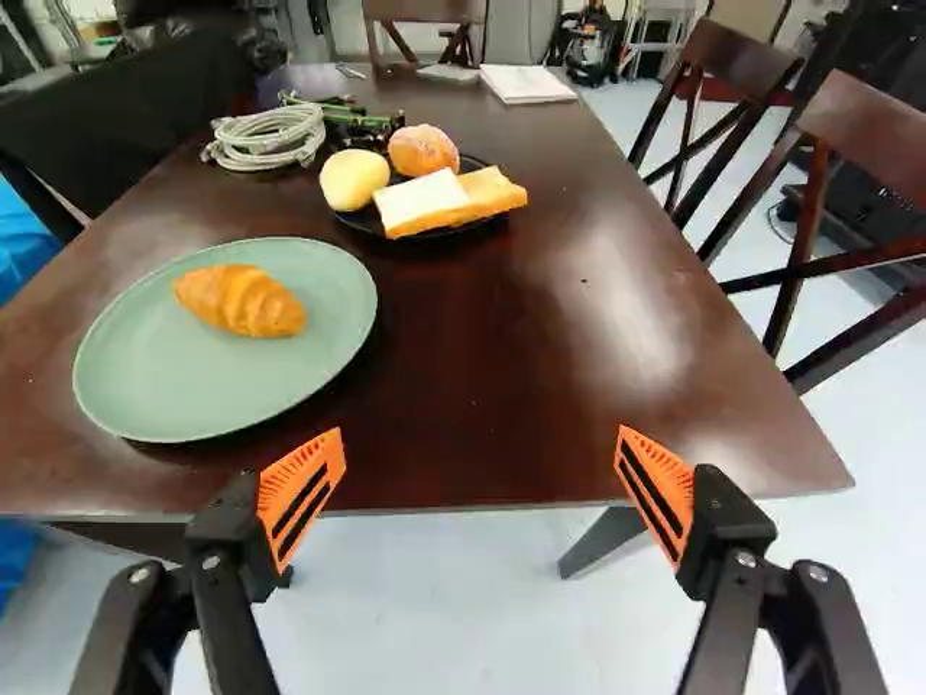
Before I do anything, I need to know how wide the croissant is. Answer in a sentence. The croissant is approximately 6.7 centimetres in width.
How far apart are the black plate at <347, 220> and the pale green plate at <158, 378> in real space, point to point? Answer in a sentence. Going straight from the black plate at <347, 220> to the pale green plate at <158, 378> covers 27.0 centimetres.
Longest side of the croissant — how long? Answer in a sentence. The longest visible dimension of the croissant is 11.1 centimetres.
